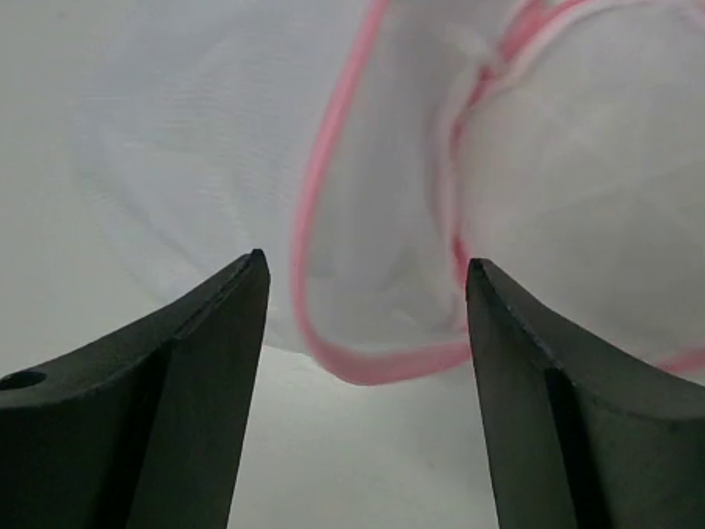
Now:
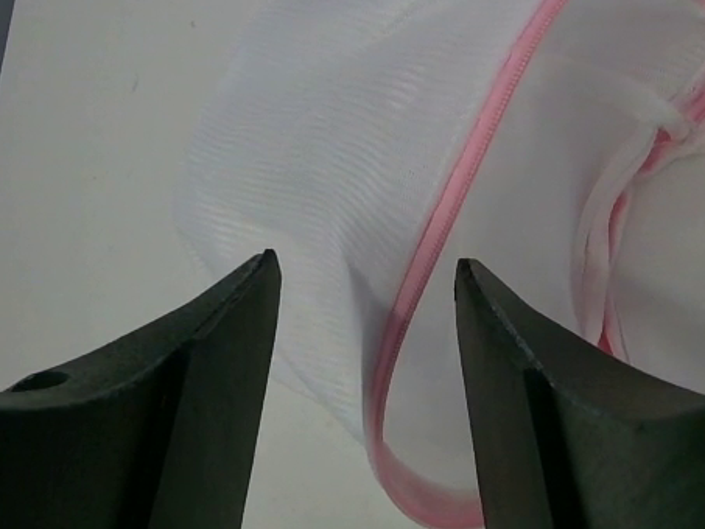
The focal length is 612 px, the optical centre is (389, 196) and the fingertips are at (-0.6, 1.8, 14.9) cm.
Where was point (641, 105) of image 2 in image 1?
[468, 44]
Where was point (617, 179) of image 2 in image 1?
[455, 104]
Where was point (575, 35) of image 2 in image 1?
out of view
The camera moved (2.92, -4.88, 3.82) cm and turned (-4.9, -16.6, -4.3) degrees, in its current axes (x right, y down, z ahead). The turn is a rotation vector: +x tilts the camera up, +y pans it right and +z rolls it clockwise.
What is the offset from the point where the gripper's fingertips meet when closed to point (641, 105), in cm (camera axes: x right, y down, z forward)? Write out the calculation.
Same point in image 1: (468, 44)
Lens distortion: small
With the camera's turn undone = (468, 44) rotated by (4.9, 16.6, 4.3) degrees = (681, -15)
Shift in y = -15 - 105 = -120 px
Pixels from centre = -15 - 196 = -211 px
Depth = (focal length * move down - pixels from centre * move ahead) / shift = (612 * (-4.88) - (-211) * 3.82) / (-120) = (-2986.56 - (-806.02)) / (-120) = -2180.54 / (-120) = 18.2 cm
Right of the camera = (x - centre x) * depth / focal length = (641 - 389) * 18.2 / 612 = 7.5 cm
Down from the camera = (y - centre y) * depth / focal length = (105 - 196) * 18.2 / 612 = -2.7 cm
From the fingertips = (right, down, depth) - fingertips = (7.5, -2.7, 18.2) - (-0.6, 1.8, 14.9) = (8.1, -4.5, 3.3) cm
Between the fingers? no
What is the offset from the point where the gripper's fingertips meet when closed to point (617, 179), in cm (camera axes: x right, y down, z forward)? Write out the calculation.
Same point in image 1: (455, 104)
Lens distortion: small
With the camera's turn undone = (455, 104) rotated by (4.9, 16.6, 4.3) degrees = (658, 52)
Shift in y = 52 - 179 = -127 px
Pixels from centre = 52 - 196 = -144 px
Depth = (focal length * move down - pixels from centre * move ahead) / shift = (612 * (-4.88) - (-144) * 3.82) / (-127) = (-2986.56 - (-550.08)) / (-127) = -2436.48 / (-127) = 19.2 cm
Right of the camera = (x - centre x) * depth / focal length = (617 - 389) * 19.2 / 612 = 7.2 cm
Down from the camera = (y - centre y) * depth / focal length = (179 - 196) * 19.2 / 612 = -0.5 cm
From the fingertips = (right, down, depth) - fingertips = (7.2, -0.5, 19.2) - (-0.6, 1.8, 14.9) = (7.8, -2.3, 4.3) cm
Between the fingers? no
